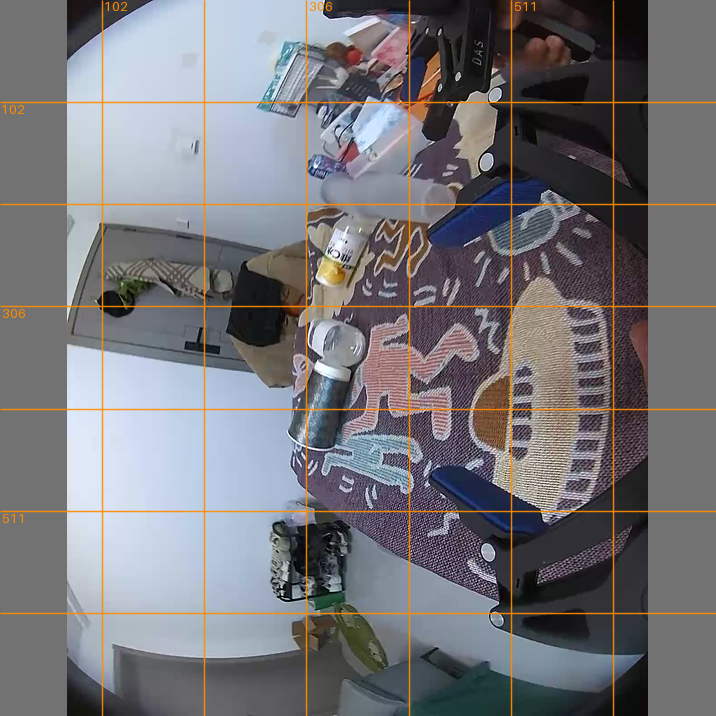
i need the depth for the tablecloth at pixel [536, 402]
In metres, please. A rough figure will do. 0.2 m, roughly.
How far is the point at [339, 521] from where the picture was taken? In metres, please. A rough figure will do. Around 1.7 m.
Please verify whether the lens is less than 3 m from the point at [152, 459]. Yes.
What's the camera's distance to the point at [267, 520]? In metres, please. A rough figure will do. It's 1.6 m away.
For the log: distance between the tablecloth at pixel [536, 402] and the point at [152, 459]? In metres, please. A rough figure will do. About 1.9 m, straight-line.
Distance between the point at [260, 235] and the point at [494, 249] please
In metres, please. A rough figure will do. Straight line: 1.8 m.
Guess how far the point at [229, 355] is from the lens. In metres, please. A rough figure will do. I'd say 1.7 m.
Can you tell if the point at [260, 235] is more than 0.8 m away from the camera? Yes.
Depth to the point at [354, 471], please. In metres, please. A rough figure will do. 0.4 m from the camera.
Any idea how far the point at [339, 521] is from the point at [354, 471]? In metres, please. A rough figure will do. Close to 1.6 m.
